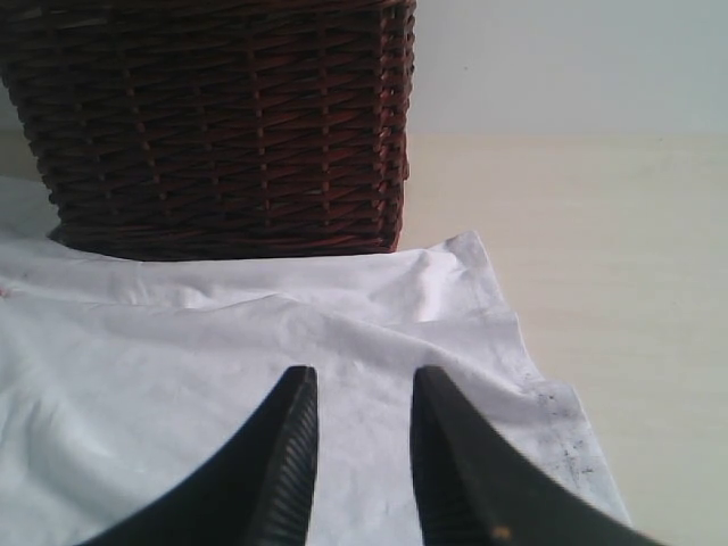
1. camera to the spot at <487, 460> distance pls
around 8.1 cm
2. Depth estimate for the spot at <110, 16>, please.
around 34.1 cm
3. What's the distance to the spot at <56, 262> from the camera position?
around 45.8 cm
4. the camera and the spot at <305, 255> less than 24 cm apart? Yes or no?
no
